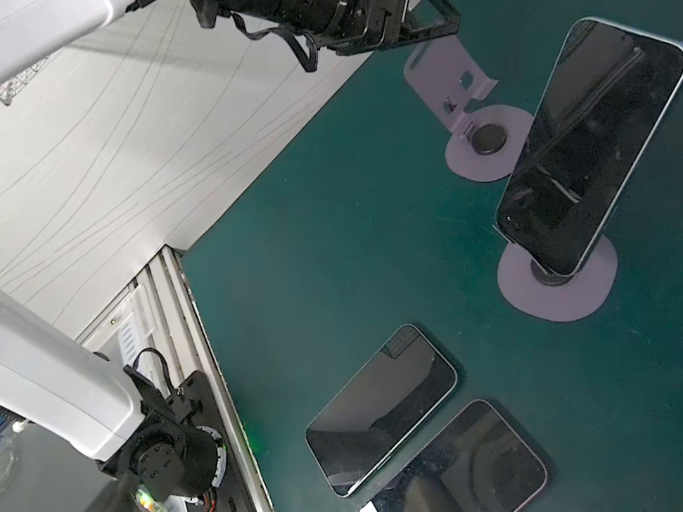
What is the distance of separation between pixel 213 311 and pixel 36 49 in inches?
16.01

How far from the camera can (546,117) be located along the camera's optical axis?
34.0 cm

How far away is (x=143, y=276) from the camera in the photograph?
27.65 inches

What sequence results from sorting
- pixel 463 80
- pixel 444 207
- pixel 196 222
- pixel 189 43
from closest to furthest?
1. pixel 463 80
2. pixel 444 207
3. pixel 189 43
4. pixel 196 222

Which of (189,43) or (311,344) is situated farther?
(189,43)

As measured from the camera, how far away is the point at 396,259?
1.654 feet

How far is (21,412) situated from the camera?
30.6 centimetres

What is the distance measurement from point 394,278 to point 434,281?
0.040 m

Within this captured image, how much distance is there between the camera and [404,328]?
46.5cm

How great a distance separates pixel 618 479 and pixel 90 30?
43.0cm

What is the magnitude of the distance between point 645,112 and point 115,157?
550mm

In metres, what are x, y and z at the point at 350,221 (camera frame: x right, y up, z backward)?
(0.008, 0.037, -0.553)

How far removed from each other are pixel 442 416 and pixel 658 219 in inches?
8.69

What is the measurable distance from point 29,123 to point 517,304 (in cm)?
55.1

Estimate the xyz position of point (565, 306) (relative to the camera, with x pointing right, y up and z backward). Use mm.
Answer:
(173, -37, -412)

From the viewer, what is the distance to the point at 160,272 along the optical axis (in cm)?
68.7

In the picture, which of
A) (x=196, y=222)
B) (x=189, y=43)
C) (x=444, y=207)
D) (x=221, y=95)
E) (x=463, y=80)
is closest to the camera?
(x=463, y=80)

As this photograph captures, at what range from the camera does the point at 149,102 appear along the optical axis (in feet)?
1.857

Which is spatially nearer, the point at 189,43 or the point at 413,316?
the point at 413,316

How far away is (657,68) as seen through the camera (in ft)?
0.929

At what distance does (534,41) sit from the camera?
533 millimetres

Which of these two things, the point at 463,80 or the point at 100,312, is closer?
the point at 463,80

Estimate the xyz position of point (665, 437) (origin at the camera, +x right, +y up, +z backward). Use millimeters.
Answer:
(208, -111, -353)
